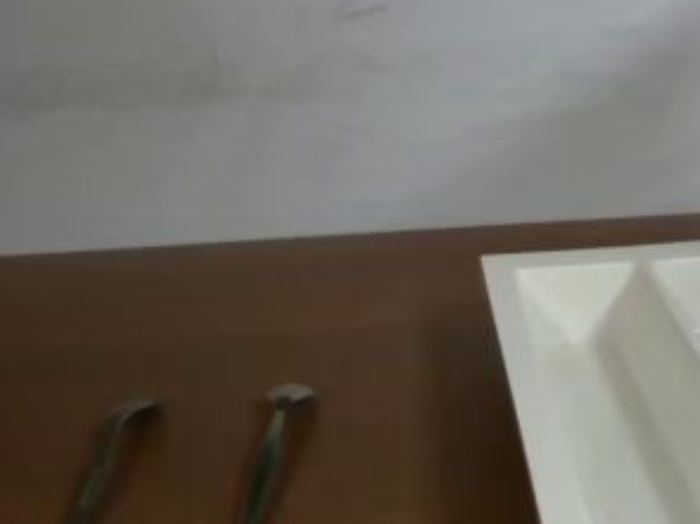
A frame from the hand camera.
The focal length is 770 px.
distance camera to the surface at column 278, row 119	0.603 m
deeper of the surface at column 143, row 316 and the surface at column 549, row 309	the surface at column 143, row 316
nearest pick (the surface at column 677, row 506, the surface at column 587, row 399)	the surface at column 677, row 506
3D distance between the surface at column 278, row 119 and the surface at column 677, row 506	0.402 m
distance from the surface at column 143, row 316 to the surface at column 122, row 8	0.218 m
